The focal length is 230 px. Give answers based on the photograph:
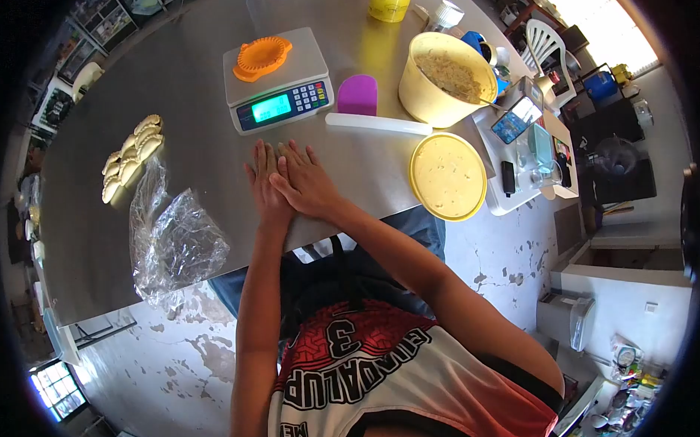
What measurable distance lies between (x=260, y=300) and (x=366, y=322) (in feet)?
0.639

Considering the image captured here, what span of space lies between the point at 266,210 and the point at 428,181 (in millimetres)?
326

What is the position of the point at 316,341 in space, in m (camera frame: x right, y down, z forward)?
(-0.058, 0.210, 0.350)

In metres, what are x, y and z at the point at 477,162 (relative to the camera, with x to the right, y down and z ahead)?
(0.303, -0.135, 0.472)

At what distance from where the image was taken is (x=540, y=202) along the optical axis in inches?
57.64

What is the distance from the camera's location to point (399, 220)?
0.523 metres

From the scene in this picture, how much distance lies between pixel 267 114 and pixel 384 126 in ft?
0.806

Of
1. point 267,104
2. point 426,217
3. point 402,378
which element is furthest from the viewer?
point 426,217

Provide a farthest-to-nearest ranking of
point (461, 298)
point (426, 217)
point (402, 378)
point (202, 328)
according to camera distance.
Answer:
1. point (202, 328)
2. point (426, 217)
3. point (461, 298)
4. point (402, 378)

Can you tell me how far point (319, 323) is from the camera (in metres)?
0.414

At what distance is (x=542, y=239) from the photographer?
4.769ft

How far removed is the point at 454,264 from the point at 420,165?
1.137 meters

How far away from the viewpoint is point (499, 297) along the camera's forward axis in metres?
1.351

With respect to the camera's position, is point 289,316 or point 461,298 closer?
point 461,298

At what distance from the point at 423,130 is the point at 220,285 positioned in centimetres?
59.2

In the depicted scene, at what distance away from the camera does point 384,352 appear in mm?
316

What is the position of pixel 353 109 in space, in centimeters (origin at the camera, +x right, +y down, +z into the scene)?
(0.8, -23.2, 45.0)

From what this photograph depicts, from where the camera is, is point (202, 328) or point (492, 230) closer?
point (202, 328)

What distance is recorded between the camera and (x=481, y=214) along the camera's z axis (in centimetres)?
137.1

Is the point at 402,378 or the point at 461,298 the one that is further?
the point at 461,298

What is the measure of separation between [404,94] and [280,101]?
26.1 cm

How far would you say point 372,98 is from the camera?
451 millimetres

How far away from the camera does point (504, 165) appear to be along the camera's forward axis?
53.8cm
